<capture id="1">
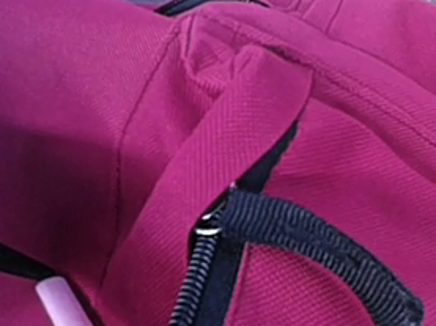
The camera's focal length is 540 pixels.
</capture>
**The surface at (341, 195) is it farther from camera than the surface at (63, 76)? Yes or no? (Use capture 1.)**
No.

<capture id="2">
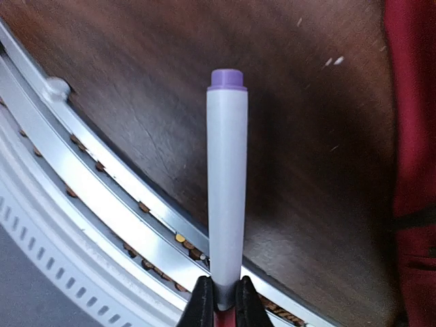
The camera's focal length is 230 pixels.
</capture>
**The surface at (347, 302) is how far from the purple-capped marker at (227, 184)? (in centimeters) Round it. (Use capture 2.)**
16 centimetres.

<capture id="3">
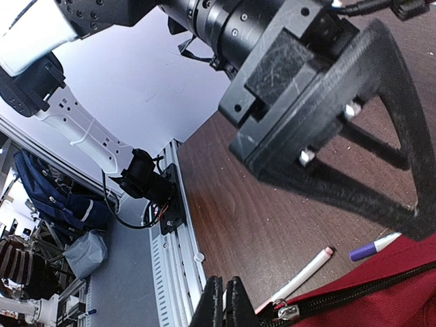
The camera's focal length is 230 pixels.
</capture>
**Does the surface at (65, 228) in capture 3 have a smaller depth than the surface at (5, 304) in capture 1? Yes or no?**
No.

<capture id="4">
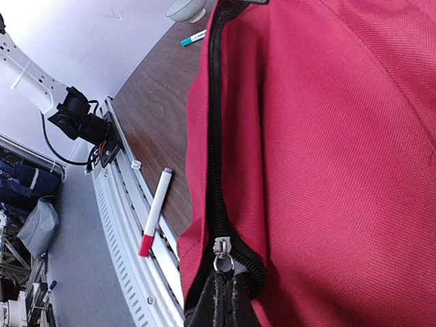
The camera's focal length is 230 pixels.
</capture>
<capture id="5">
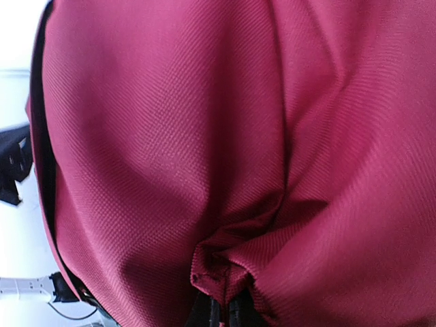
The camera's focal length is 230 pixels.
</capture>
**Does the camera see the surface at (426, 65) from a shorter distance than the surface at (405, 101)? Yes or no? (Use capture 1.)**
No.

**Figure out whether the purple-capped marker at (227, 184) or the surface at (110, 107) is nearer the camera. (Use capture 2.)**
The purple-capped marker at (227, 184).

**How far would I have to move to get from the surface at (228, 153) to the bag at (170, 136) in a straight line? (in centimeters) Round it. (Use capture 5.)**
2 centimetres.

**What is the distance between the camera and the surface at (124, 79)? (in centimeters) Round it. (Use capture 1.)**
17 centimetres.

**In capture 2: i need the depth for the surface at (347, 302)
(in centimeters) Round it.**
14 centimetres.

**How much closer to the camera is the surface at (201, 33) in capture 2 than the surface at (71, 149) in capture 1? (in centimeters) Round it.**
6 centimetres.

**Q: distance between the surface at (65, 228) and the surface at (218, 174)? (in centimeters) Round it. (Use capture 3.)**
54 centimetres.

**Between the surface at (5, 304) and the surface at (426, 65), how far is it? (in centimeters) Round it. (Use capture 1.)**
19 centimetres.

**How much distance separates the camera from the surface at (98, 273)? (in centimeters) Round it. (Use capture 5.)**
9 centimetres.

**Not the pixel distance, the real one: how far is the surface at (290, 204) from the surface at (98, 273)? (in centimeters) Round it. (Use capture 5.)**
9 centimetres.

